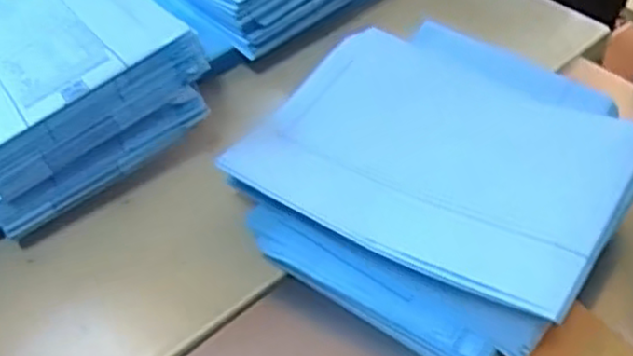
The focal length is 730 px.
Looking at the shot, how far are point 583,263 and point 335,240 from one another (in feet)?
0.615

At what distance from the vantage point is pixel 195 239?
63.6 centimetres

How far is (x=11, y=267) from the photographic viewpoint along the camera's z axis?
667mm

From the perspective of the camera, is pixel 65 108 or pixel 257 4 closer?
pixel 65 108

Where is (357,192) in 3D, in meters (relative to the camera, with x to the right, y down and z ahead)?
(0.034, 0.012, 0.600)

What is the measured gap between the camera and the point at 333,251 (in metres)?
0.588

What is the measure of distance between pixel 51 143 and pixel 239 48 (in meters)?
0.247

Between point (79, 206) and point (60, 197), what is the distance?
0.096ft

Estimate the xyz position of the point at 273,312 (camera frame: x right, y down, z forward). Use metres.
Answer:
(-0.037, 0.116, 0.634)

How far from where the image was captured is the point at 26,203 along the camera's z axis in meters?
0.639

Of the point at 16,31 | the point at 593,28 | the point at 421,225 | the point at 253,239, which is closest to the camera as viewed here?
the point at 421,225

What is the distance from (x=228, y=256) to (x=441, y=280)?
193mm

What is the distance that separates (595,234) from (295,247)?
0.772 ft

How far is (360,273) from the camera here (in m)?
0.583

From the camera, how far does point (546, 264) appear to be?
507 mm

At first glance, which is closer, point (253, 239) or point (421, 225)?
point (421, 225)

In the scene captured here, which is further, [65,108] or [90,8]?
[90,8]

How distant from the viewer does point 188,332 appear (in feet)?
1.980

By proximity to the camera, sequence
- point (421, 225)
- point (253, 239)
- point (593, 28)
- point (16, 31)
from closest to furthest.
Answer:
point (421, 225) < point (253, 239) < point (16, 31) < point (593, 28)

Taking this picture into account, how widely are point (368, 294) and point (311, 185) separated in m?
0.099

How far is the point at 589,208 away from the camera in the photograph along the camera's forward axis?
0.537 meters

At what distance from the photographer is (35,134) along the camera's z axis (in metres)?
0.599

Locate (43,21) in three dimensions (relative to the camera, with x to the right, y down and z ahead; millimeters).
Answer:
(-270, -155, 720)
